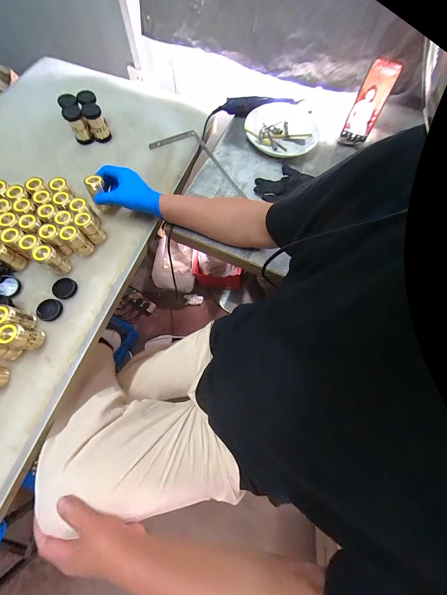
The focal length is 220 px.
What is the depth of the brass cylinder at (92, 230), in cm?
48.3
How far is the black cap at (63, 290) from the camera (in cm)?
45.7
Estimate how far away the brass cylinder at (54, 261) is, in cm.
45.1
